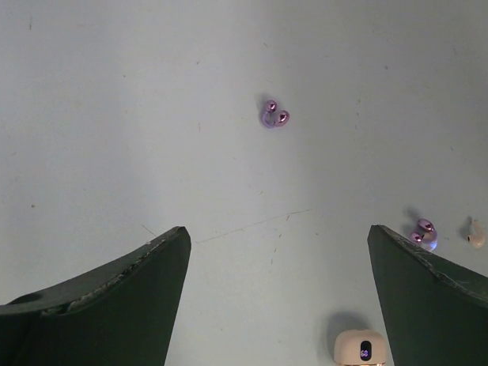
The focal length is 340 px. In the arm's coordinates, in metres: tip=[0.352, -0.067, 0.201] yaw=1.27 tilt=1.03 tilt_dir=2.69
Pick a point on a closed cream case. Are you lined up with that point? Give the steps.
Closed cream case: pixel (360, 352)
Going straight down, the gripper lands at: (234, 236)
Offset right in the picture: about 0.121 m
Offset up in the picture: about -0.113 m
Picture right, in the arm's axes = (cos(yaw), sin(yaw)) = (cos(1.27), sin(1.27)) = (0.296, 0.955)
Picture up, in the arm's axes = (-sin(yaw), cos(yaw)) = (-0.955, 0.296)
Move = offset right * picture right + offset up * picture up = 0.121 * (0.296, 0.955) + (-0.113) * (-0.955, 0.296) = (0.144, 0.082) m
Target = tip + move = (0.352, -0.067) + (0.144, 0.082) = (0.496, 0.015) m
Distance to move = sqrt(0.144^2 + 0.082^2) = 0.166 m
Lined up (within 0.02 m)? 0.166 >= 0.02, so no
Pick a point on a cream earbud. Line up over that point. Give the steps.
Cream earbud: pixel (476, 232)
Going straight down, the gripper lands at: (234, 236)
Offset right in the picture: about 0.286 m
Offset up in the picture: about 0.002 m
Picture right, in the arm's axes = (cos(yaw), sin(yaw)) = (cos(1.27), sin(1.27)) = (0.296, 0.955)
Picture up, in the arm's axes = (-sin(yaw), cos(yaw)) = (-0.955, 0.296)
Move = offset right * picture right + offset up * picture up = 0.286 * (0.296, 0.955) + 0.002 * (-0.955, 0.296) = (0.083, 0.274) m
Target = tip + move = (0.352, -0.067) + (0.083, 0.274) = (0.435, 0.207) m
Distance to move = sqrt(0.083^2 + 0.274^2) = 0.286 m
Lined up before the move (within 0.02 m)? 0.286 >= 0.02, so no
